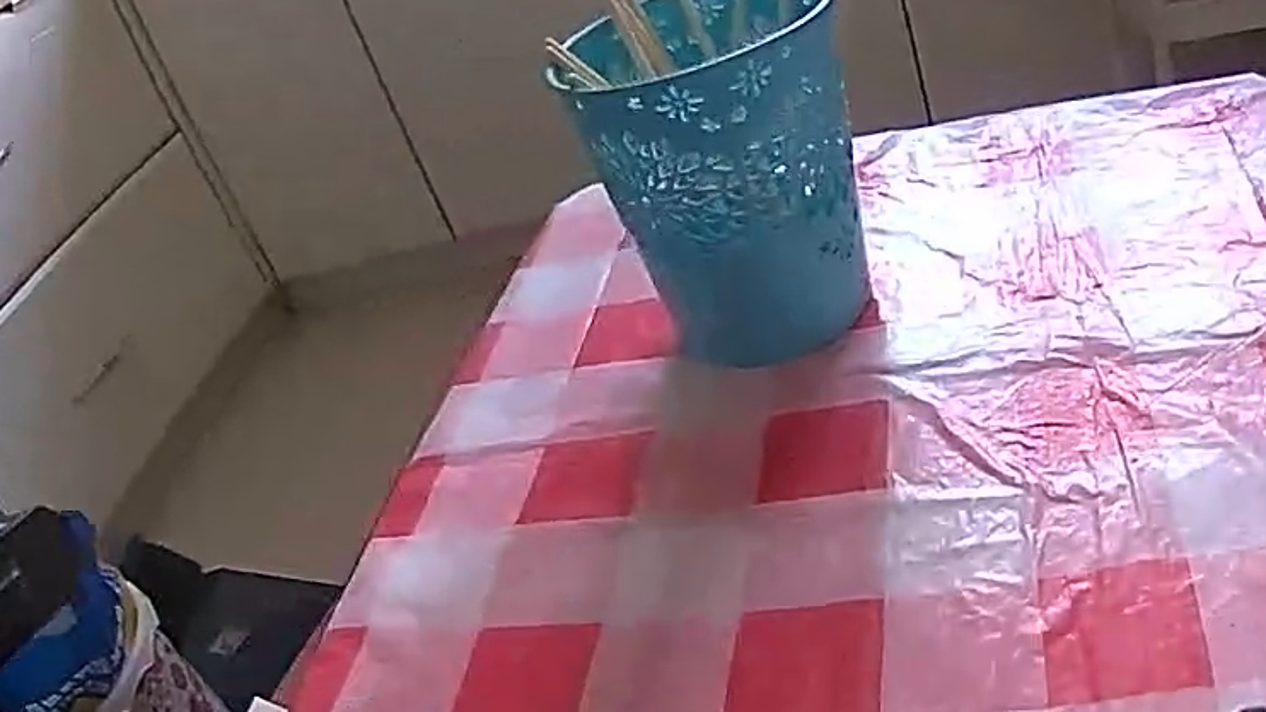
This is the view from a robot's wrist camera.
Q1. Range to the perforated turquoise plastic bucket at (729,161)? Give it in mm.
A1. About 427 mm.

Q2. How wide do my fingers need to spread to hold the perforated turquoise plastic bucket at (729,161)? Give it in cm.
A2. About 11.0 cm.

